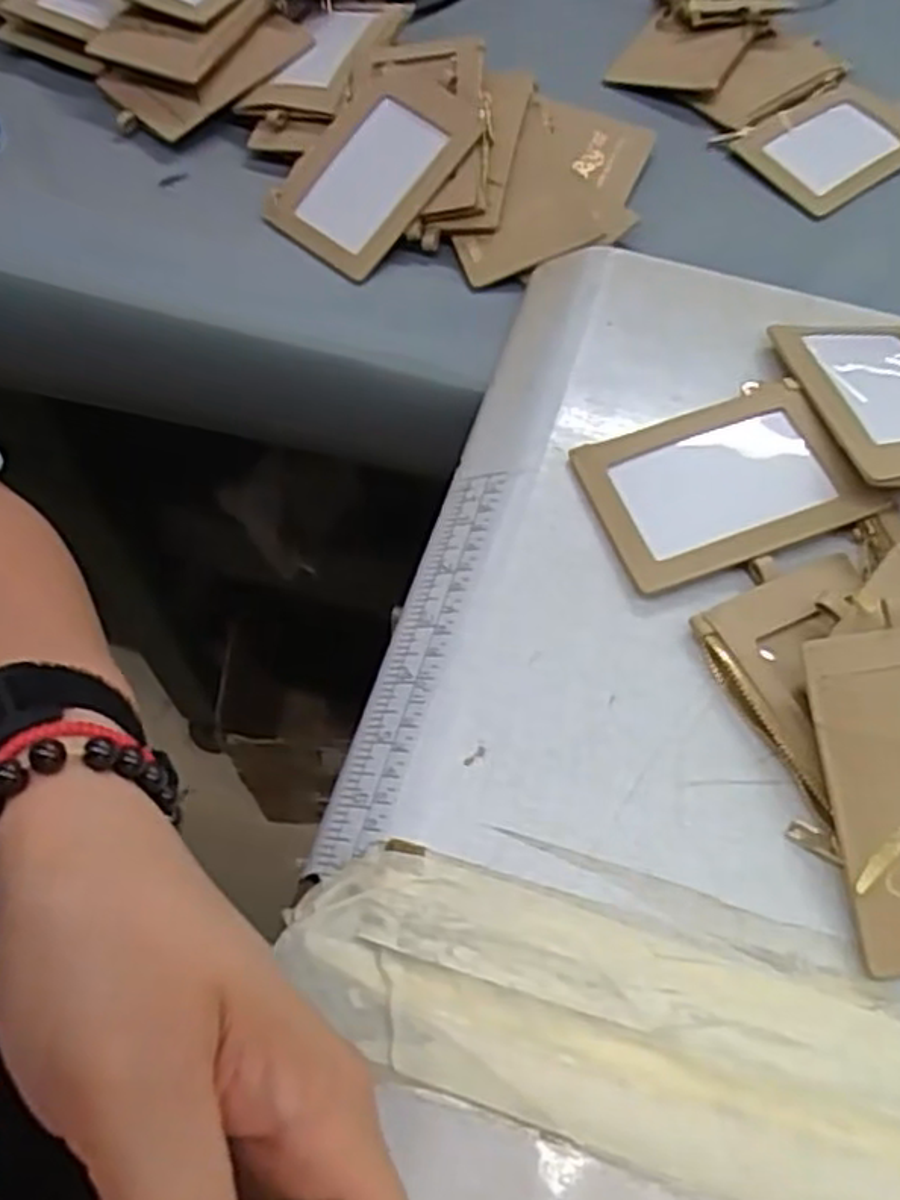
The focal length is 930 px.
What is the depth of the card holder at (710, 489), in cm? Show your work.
Opposite edges: (601, 528), (838, 446)
True size ≈ 10.3 cm
Apparent size = sqrt((838 - 601)^2 + (528 - 446)^2) = 251 px
Depth = focal length * true size / apparent size = 930 * 10.3 / 251 = 38.2 cm
